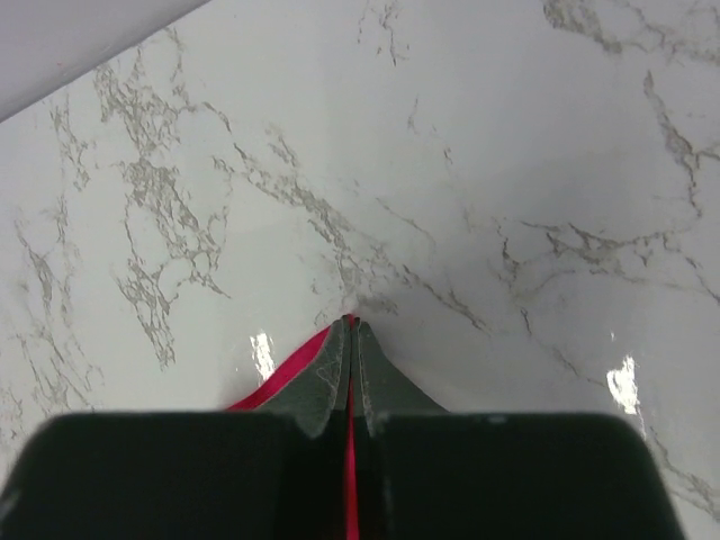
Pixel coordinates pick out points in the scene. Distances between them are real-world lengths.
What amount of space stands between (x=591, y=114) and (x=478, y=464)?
0.375ft

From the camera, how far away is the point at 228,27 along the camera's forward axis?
0.528 feet

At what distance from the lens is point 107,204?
0.203 meters

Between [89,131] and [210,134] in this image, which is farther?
[89,131]

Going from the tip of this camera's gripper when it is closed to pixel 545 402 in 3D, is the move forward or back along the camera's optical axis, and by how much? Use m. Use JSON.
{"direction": "back", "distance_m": 0.019}

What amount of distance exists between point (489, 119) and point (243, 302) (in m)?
0.112

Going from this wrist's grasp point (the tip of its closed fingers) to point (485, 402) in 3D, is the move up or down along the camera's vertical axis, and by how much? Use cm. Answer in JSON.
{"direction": "down", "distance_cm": 2.1}

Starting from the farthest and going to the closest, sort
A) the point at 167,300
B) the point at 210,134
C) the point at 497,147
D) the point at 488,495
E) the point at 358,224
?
the point at 167,300
the point at 210,134
the point at 358,224
the point at 497,147
the point at 488,495

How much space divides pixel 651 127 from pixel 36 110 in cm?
26.1

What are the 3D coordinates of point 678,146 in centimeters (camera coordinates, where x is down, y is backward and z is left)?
(-3.1, -10.9, -8.0)

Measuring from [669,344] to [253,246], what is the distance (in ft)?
0.449

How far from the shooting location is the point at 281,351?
170mm

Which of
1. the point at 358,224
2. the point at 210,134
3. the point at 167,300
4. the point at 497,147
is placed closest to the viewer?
the point at 497,147

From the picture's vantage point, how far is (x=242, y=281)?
6.85 inches

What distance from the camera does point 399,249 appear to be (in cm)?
14.4

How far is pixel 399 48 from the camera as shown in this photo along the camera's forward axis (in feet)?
0.443

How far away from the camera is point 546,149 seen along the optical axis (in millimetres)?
121

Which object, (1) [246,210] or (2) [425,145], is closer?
(2) [425,145]

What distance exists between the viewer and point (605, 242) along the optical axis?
0.387 ft

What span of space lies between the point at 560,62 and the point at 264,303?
126 mm

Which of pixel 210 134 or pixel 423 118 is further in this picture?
pixel 210 134

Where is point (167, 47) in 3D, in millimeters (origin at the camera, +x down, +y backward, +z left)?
(-90, -175, 77)

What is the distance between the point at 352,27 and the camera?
141 mm

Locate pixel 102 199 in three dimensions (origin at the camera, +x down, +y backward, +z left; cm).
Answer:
(-3.3, -20.4, 11.9)

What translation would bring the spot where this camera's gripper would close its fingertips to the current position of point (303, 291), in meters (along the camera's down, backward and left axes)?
(-0.013, -0.013, 0.018)

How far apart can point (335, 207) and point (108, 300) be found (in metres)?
0.133

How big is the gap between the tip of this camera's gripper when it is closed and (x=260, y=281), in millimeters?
45
